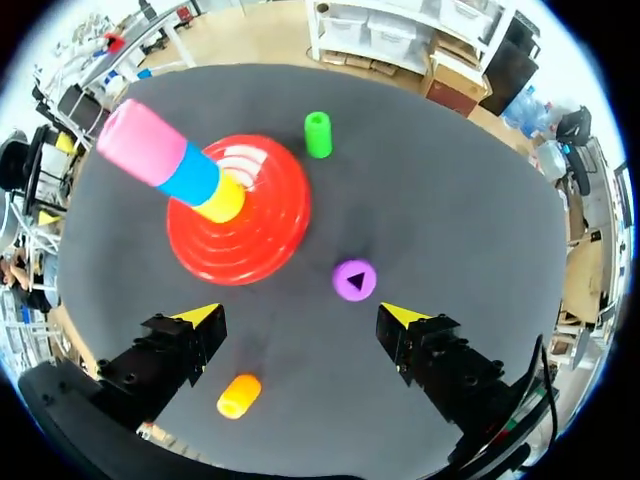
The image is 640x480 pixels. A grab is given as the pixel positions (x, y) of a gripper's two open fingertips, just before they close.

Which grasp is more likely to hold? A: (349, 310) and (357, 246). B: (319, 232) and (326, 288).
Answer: A

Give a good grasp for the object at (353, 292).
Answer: [[339, 305], [362, 250]]

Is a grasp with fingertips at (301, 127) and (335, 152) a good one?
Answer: Yes

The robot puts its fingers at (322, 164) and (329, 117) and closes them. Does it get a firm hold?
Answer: Yes

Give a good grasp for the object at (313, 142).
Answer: [[296, 141], [340, 137]]

